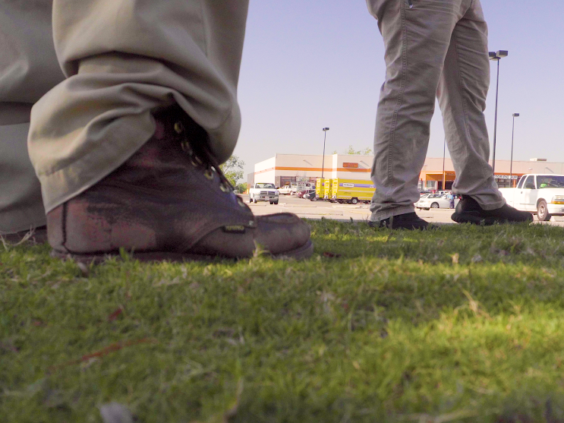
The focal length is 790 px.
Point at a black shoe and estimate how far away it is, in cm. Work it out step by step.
Pixel: (486, 216)
Endpoints: (454, 209), (533, 219)
Size in the image = sqrt((533 - 454)^2 + (219 - 209)^2) = 80 px
Actual size ≈ 28.0 cm
Depth = focal length * actual size / size in the image = 790 * 28.0 / 80 = 276.5 cm
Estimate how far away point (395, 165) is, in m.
2.626
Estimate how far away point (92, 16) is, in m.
1.779
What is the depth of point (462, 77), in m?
2.785
